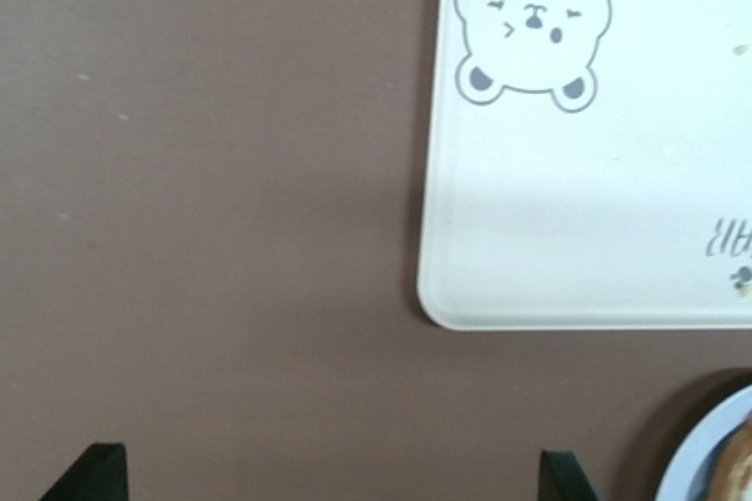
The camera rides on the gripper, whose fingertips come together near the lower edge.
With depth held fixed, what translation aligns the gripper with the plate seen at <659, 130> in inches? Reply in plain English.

Move 8.4 inches to the right and 3.9 inches up to align with the plate seen at <659, 130>.

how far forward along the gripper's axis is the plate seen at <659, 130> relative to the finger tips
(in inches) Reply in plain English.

About 13.8 inches.

